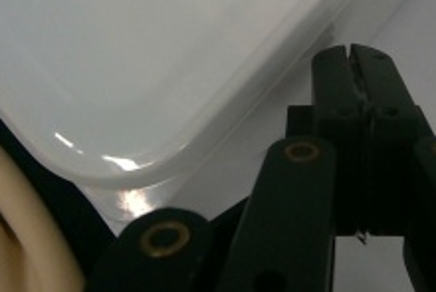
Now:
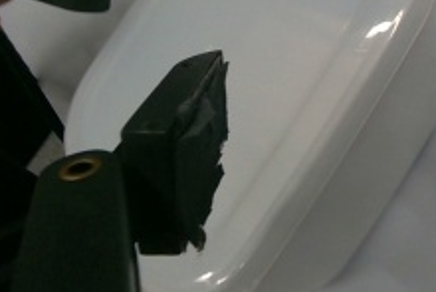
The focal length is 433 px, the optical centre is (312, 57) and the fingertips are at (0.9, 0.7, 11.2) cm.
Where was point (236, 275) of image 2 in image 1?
[172, 157]
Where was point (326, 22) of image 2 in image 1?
out of view
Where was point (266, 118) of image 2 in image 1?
out of view
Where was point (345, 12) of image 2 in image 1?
out of view
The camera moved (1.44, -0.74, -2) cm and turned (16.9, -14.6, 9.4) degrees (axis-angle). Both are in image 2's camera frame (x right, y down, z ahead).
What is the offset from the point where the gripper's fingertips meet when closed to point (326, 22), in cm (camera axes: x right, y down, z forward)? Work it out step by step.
In image 1: out of view, so can't triangulate
Depth by eye ≈ 11.6 cm
Right of the camera = (x − centre x) × depth ÷ focal length = (326 − 312) × 11.6 ÷ 433 = 0.4 cm
Down from the camera = (y − centre y) × depth ÷ focal length = (22 − 57) × 11.6 ÷ 433 = -0.9 cm
From the fingertips = (right, down, depth) − fingertips = (0.4, -0.9, 11.6) − (0.9, 0.7, 11.2) = (-0.5, -1.6, 0.4) cm
Between the fingers? maybe
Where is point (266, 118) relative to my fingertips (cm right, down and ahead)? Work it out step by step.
In image 1: out of view, so can't triangulate
Depth by eye ≈ 11.4 cm
Right of the camera = (x − centre x) × depth ÷ focal length = (266 − 312) × 11.4 ÷ 433 = -1.2 cm
Down from the camera = (y − centre y) × depth ÷ focal length = (118 − 57) × 11.4 ÷ 433 = 1.6 cm
From the fingertips = (right, down, depth) − fingertips = (-1.2, 1.6, 11.4) − (0.9, 0.7, 11.2) = (-2.1, 0.9, 0.2) cm
Between the fingers? maybe
